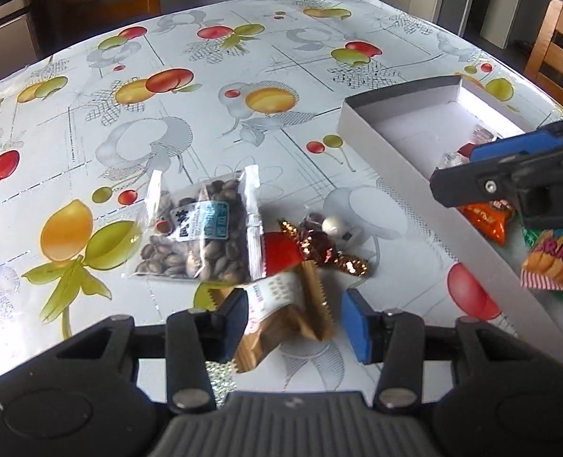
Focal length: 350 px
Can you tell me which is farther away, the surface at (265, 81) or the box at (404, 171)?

the surface at (265, 81)

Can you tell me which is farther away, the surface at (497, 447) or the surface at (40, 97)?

the surface at (40, 97)

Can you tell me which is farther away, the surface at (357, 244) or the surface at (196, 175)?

the surface at (196, 175)

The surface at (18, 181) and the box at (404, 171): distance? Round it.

0.37 m

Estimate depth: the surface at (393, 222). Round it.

0.26 m

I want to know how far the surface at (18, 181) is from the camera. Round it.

0.28 m

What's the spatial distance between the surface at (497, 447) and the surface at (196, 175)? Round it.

0.28 m

